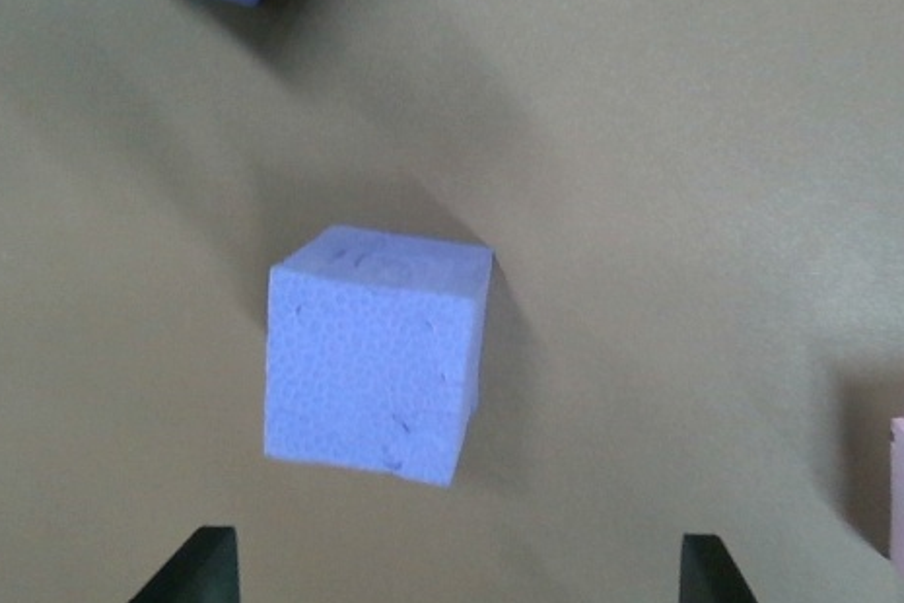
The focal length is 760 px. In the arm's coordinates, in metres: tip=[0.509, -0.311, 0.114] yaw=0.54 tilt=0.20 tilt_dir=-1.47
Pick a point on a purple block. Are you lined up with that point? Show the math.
Purple block: pixel (374, 378)
Going straight down, the gripper lands at: (506, 370)
Error right in the picture ≈ -0.033 m
Error up in the picture ≈ 0.021 m
Picture right, in the arm's axes = (cos(yaw), sin(yaw)) = (cos(0.54), sin(0.54)) = (0.858, 0.514)
Picture up, in the arm's axes = (-sin(yaw), cos(yaw)) = (-0.514, 0.858)
Move = error right · picture right + error up · picture up = -0.033 · (0.858, 0.514) + 0.021 · (-0.514, 0.858) = (-0.039, 0.001) m
Goal = tip + move = (0.509, -0.311) + (-0.039, 0.001) = (0.470, -0.310) m
Length of the move = √((-0.039)² + 0.001²) = 0.039 m
Lined up (within 0.02 m)? 0.039 ≥ 0.02, so no
